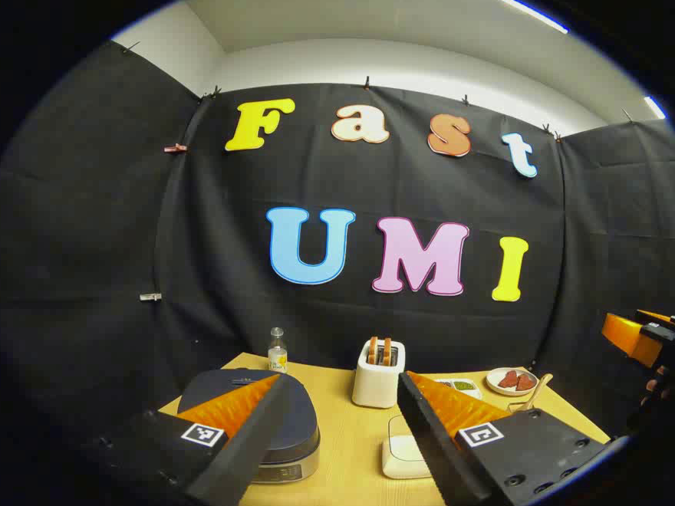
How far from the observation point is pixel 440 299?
0.817 meters

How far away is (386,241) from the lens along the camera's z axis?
84.7 cm

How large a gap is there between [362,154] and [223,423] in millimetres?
974

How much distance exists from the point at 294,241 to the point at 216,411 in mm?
789

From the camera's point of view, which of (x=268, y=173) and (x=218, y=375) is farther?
(x=268, y=173)

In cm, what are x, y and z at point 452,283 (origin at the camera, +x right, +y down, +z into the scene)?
(41.9, 12.3, 81.9)

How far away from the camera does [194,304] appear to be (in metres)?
0.840

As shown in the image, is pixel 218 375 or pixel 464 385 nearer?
pixel 218 375

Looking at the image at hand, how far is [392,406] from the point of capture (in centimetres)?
53.5

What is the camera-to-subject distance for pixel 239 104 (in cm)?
91.6

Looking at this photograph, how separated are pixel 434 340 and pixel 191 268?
99.8cm

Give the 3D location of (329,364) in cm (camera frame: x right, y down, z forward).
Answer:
(-3.3, 46.6, 81.6)

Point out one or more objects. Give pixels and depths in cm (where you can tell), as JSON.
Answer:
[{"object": "cooker", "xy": [295, 425], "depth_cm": 29.2}, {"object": "table", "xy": [345, 483]}]

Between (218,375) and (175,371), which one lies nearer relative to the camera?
(218,375)

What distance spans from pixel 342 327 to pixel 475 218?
0.670m

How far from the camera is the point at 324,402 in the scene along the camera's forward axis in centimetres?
55.7

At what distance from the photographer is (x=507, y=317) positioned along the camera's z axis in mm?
782

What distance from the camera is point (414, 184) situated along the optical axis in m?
0.851
